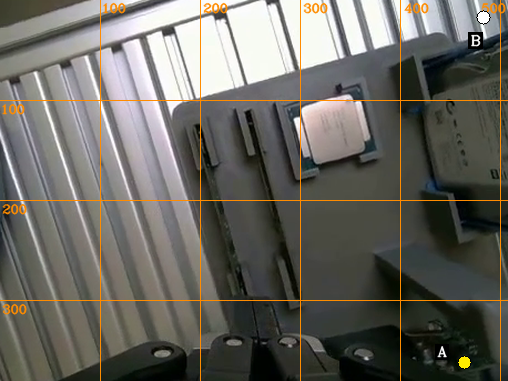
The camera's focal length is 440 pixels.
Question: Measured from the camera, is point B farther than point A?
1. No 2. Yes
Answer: 2. Yes

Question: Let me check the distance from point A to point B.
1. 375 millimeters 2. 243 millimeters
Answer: 2. 243 millimeters

